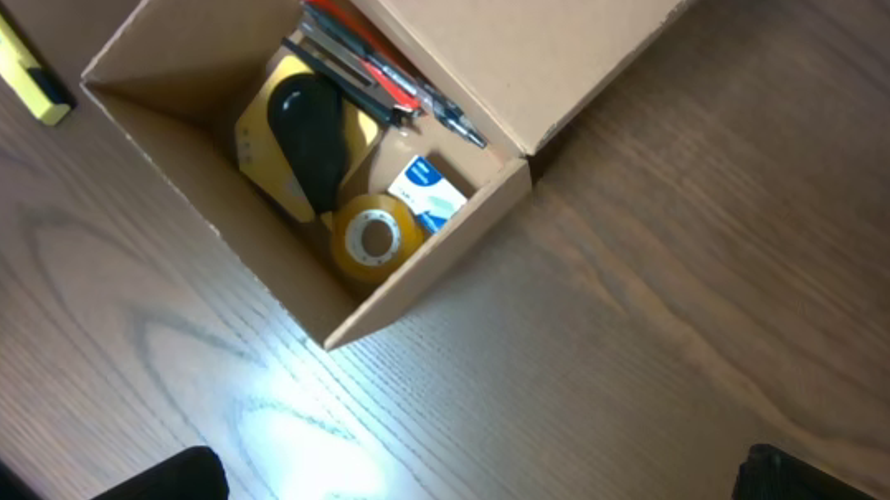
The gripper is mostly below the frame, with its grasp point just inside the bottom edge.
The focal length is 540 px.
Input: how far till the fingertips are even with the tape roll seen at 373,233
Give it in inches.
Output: about 9.9 in
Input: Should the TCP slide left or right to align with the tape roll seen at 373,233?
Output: left
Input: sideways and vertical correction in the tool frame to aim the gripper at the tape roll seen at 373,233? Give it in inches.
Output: left by 2.5 in, down by 1.4 in
